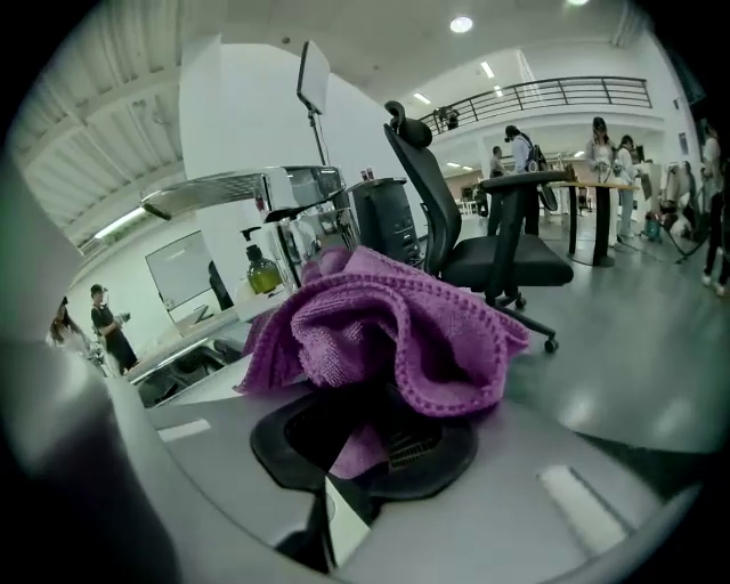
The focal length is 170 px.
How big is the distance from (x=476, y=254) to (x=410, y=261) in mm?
1220

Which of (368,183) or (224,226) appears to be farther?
(368,183)

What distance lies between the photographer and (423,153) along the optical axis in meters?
0.645

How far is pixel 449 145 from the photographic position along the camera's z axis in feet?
12.043

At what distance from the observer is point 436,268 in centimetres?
61.9

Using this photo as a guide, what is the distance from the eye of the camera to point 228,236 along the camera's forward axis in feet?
2.177

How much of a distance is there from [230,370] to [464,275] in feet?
2.236

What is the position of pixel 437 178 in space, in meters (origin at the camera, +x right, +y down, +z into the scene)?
(0.302, -0.479, 0.645)

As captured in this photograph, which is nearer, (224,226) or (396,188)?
(224,226)

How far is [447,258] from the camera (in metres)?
0.619

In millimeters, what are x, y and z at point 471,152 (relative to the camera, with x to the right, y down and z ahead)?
(2716, -3577, 3408)

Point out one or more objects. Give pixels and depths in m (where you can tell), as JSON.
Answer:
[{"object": "office chair", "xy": [508, 262], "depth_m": 0.412}, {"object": "cloth", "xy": [388, 324]}, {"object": "faucet", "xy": [246, 189]}]

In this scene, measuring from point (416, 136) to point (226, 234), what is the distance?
3.173 feet

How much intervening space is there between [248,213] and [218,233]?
17.2cm

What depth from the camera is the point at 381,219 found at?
1552mm

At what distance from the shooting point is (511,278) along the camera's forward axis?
0.453 meters

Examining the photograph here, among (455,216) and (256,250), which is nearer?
(256,250)

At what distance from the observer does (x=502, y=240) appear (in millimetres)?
399
